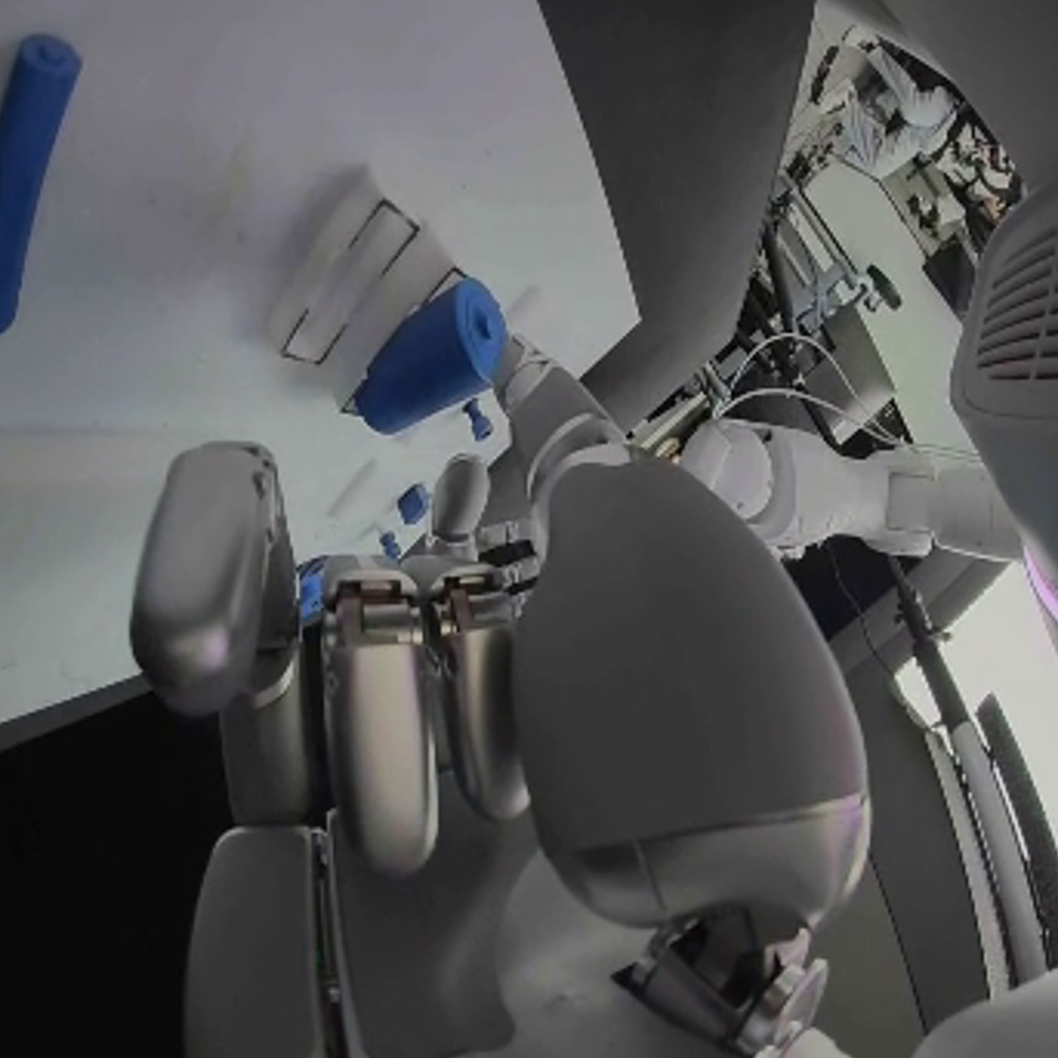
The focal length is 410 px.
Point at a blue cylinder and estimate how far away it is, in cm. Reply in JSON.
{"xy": [448, 353], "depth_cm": 13.4}
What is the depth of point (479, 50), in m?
0.09
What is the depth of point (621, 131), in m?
0.15
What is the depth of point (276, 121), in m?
0.07
